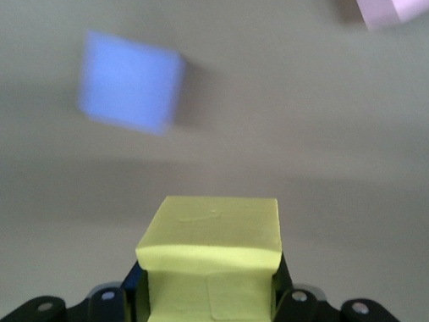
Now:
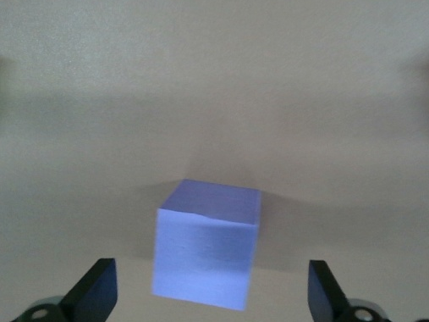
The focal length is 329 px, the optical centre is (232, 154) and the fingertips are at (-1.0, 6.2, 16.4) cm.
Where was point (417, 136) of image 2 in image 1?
[308, 16]
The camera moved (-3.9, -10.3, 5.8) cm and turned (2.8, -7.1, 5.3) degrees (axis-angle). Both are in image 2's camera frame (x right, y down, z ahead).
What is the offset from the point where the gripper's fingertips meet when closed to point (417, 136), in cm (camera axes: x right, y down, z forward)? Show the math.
Match in image 1: (308, 16)
Lens distortion: small
Without the rotation = (308, 16) rotated by (-2.8, 7.1, -5.3) degrees = (338, 22)
Shift in y = 22 - 136 = -114 px
Pixels from centre = 22 - 154 = -132 px
Depth = (focal length * move down - pixels from centre * move ahead) / shift = (329 * (-10.3) - (-132) * 5.8) / (-114) = (-3388.7 - (-765.6)) / (-114) = -2623.1 / (-114) = 23.0 cm
Right of the camera = (x - centre x) * depth / focal length = (417 - 232) * 23.0 / 329 = 12.9 cm
Down from the camera = (y - centre y) * depth / focal length = (136 - 154) * 23.0 / 329 = -1.3 cm
Offset = (right, down, depth) - fingertips = (12.9, -1.3, 23.0) - (-1.0, 6.2, 16.4) = (13.9, -7.5, 6.6) cm
If I closed now, would that point be between the fingertips? no
